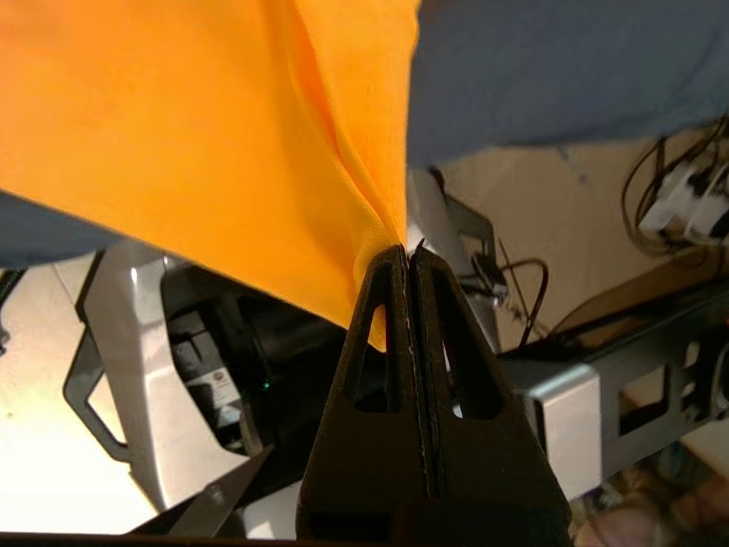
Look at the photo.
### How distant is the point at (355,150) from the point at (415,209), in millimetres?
496

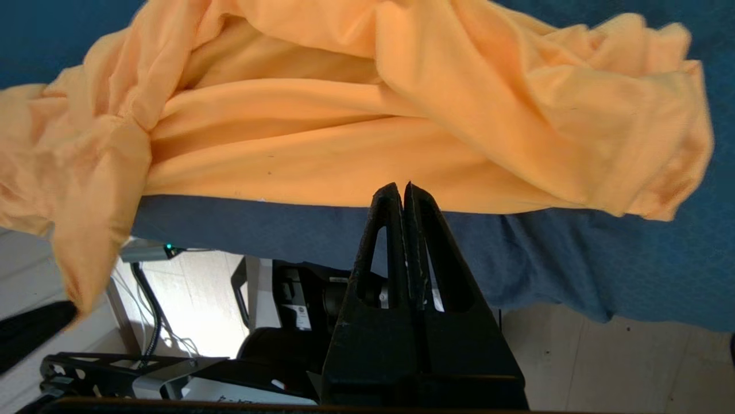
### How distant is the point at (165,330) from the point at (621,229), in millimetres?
1621

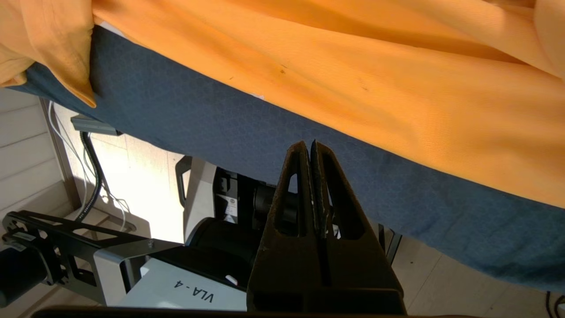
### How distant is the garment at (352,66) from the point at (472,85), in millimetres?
58

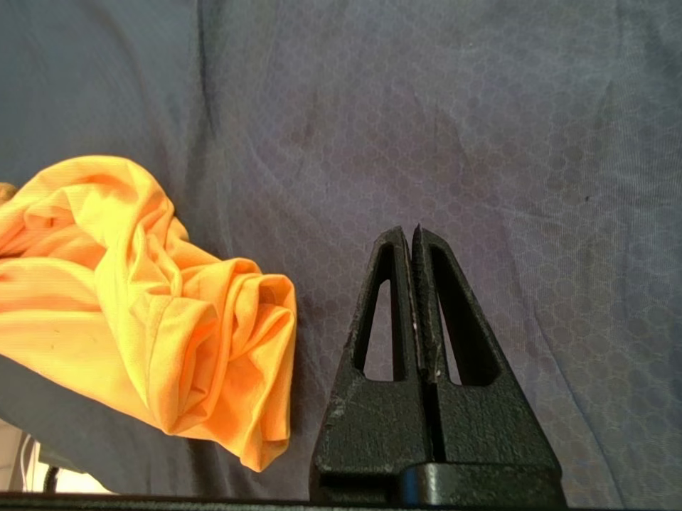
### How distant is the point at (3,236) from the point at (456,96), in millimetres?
381

